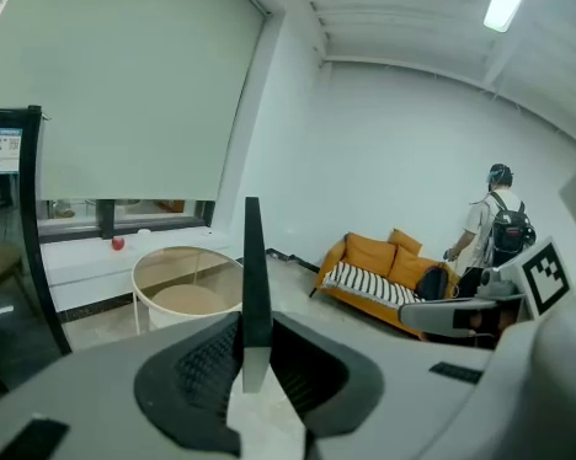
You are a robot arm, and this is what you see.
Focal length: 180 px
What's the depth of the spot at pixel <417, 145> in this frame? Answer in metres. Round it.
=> 1.7 m
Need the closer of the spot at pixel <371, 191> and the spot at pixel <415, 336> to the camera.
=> The spot at pixel <415, 336>
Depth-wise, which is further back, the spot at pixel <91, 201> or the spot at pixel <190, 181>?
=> The spot at pixel <190, 181>
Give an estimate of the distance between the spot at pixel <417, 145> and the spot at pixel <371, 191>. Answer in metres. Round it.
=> 0.7 m
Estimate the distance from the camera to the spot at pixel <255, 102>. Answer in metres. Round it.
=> 1.3 m
